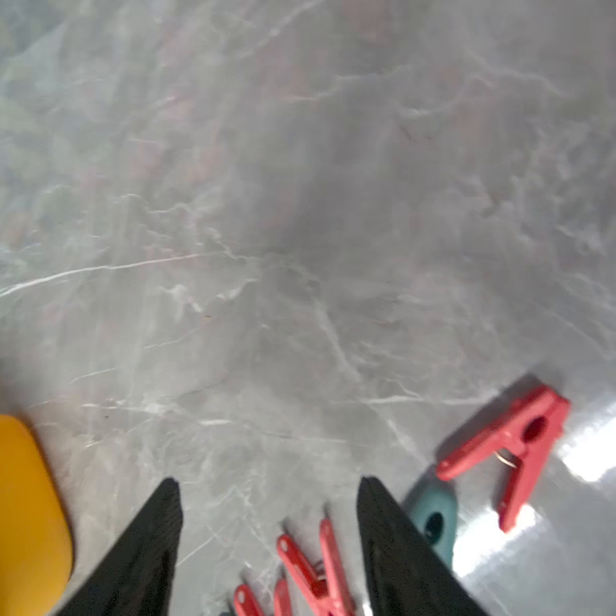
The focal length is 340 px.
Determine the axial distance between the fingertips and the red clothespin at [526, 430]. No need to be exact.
4 cm
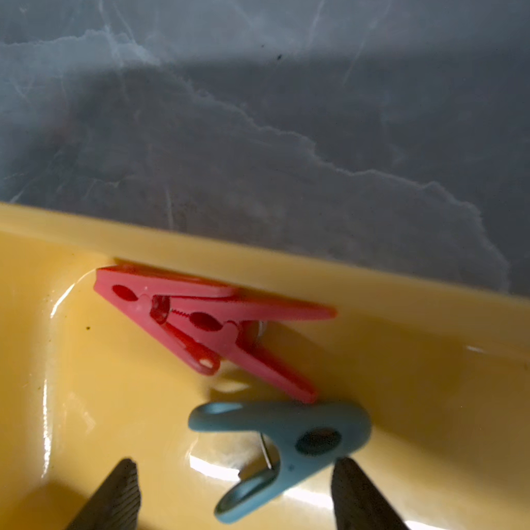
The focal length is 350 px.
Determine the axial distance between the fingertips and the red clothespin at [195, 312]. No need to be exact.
4 cm
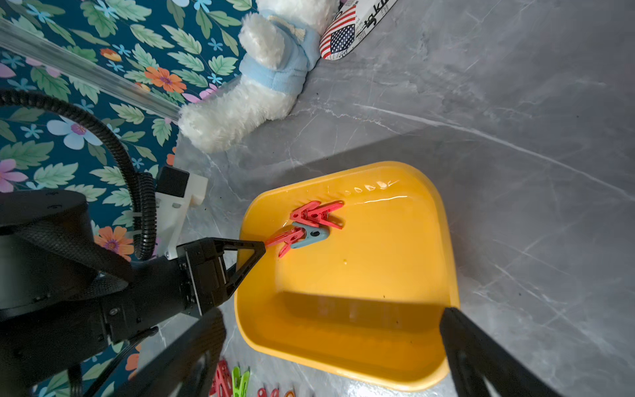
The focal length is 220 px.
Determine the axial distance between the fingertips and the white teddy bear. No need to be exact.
26 cm
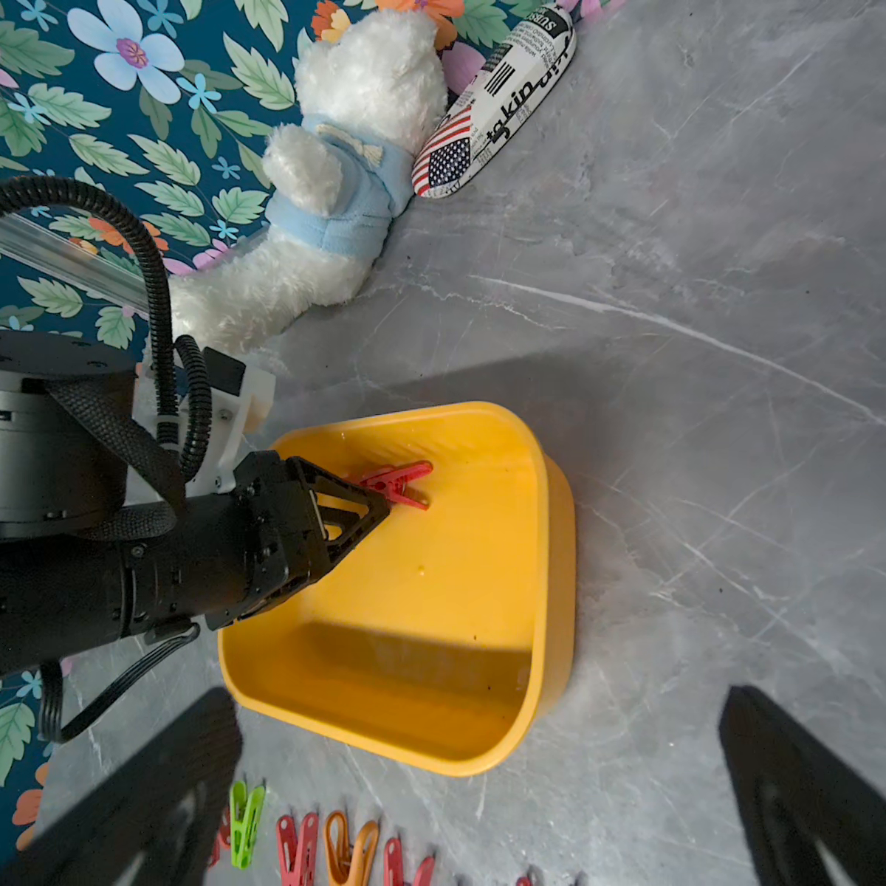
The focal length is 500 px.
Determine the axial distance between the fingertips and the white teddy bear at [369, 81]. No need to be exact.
37 cm
